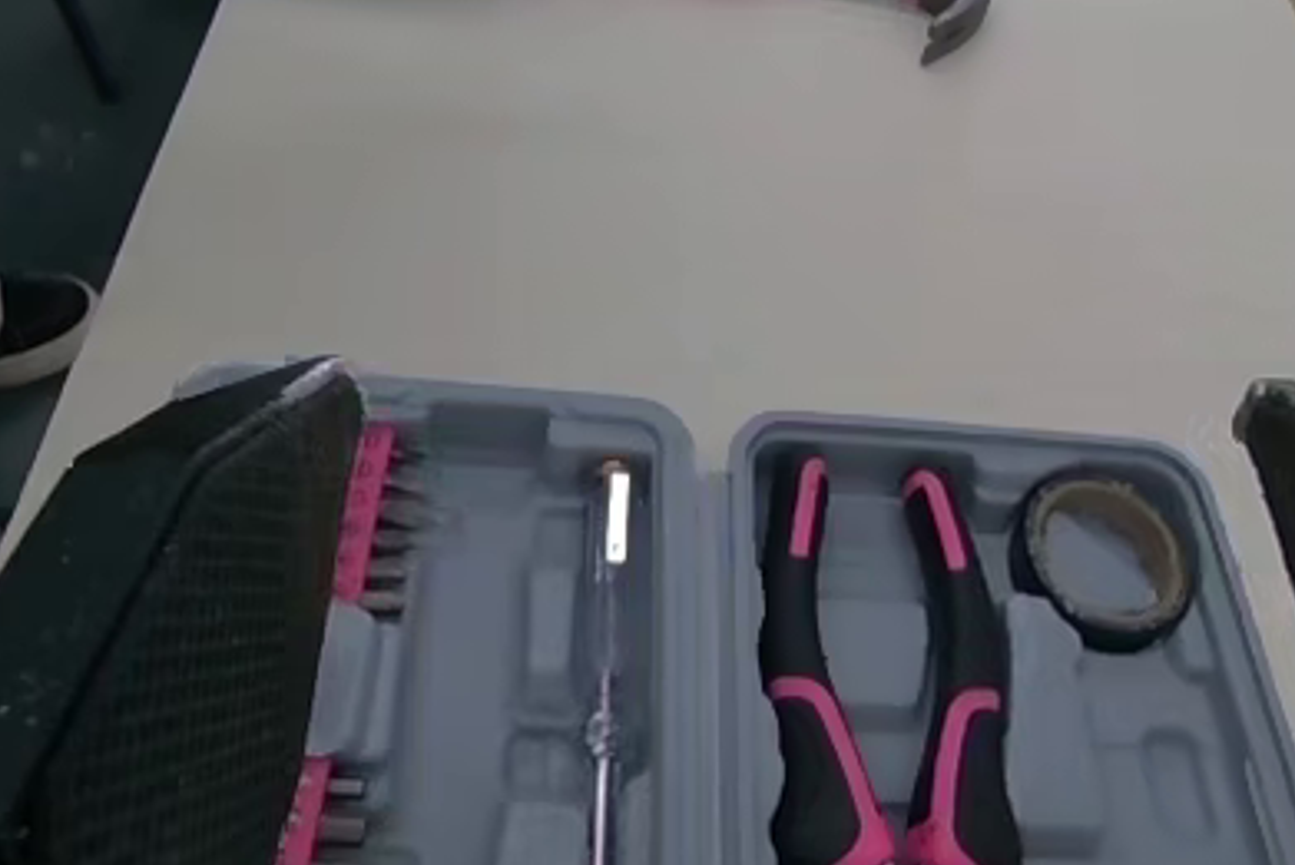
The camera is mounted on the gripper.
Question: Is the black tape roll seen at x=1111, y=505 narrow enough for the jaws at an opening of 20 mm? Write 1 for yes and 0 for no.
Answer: 0

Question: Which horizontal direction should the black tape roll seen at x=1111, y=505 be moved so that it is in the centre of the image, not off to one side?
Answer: Left.

